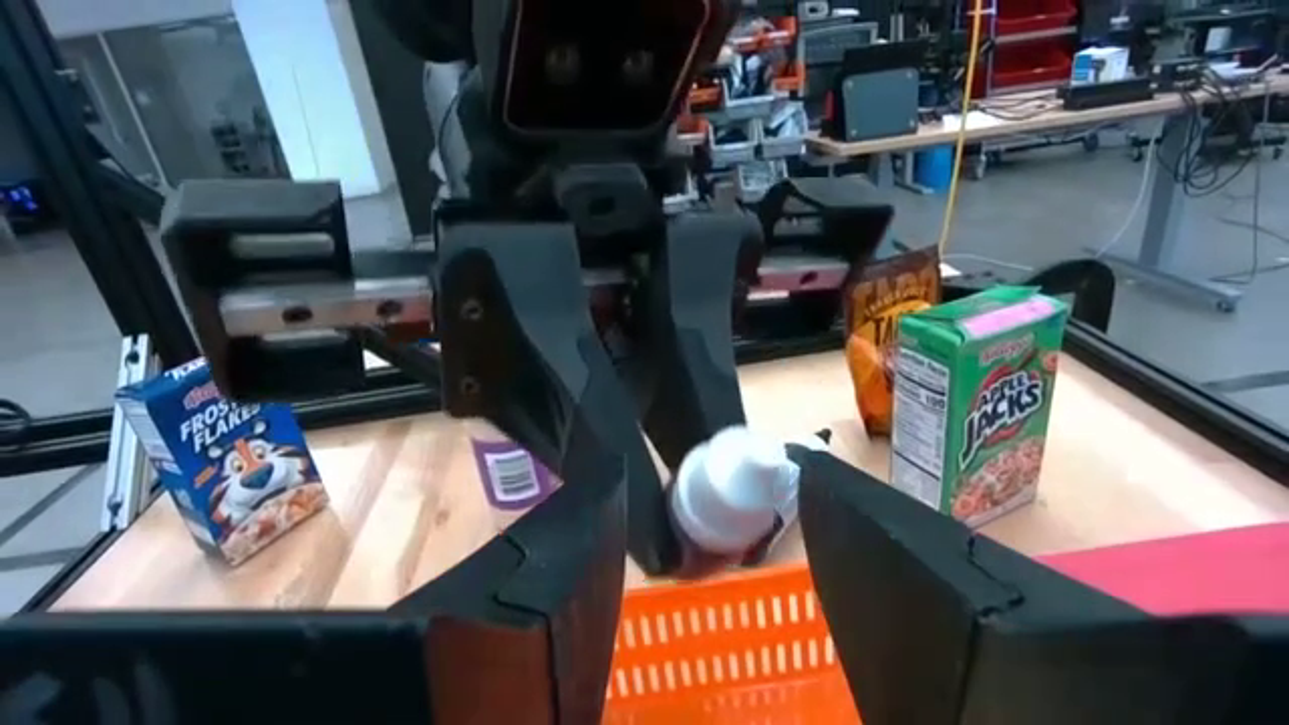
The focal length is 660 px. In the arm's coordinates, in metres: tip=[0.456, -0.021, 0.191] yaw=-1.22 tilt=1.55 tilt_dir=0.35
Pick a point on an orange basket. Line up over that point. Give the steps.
Orange basket: pixel (722, 647)
Where the gripper would land: (714, 481)
Gap right in the picture ≈ -0.001 m
Gap up in the picture ≈ 0.122 m (as if seen from straight overhead; perspective puts the point's pixel below the landing spot)
Picture right, in the arm's axes = (cos(yaw), sin(yaw)) = (cos(-1.22), sin(-1.22)) = (0.344, -0.939)
Picture up, in the arm's axes = (-sin(yaw), cos(yaw)) = (0.939, 0.344)
Move = gap right · picture right + gap up · picture up = -0.001 · (0.344, -0.939) + 0.122 · (0.939, 0.344) = (0.114, 0.043) m
Goal = tip + move = (0.456, -0.021) + (0.114, 0.043) = (0.570, 0.022) m
Distance to move = √(0.114² + 0.043²) = 0.122 m
Already lined up (within 0.02 m)? 0.122 ≥ 0.02, so no
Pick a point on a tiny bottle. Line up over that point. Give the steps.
Tiny bottle: pixel (732, 496)
Where the gripper would land: (714, 481)
Gap right in the picture ≈ 0.004 m
Gap up in the picture ≈ 0.001 m
Picture right, in the arm's axes = (cos(yaw), sin(yaw)) = (cos(-1.22), sin(-1.22)) = (0.344, -0.939)
Picture up, in the arm's axes = (-sin(yaw), cos(yaw)) = (0.939, 0.344)
Move = gap right · picture right + gap up · picture up = 0.004 · (0.344, -0.939) + 0.001 · (0.939, 0.344) = (0.002, -0.003) m
Goal = tip + move = (0.456, -0.021) + (0.002, -0.003) = (0.458, -0.024) m
Distance to move = √(0.002² + (-0.003)²) = 0.004 m
Already lined up (within 0.02 m)? 0.004 < 0.02, so yes
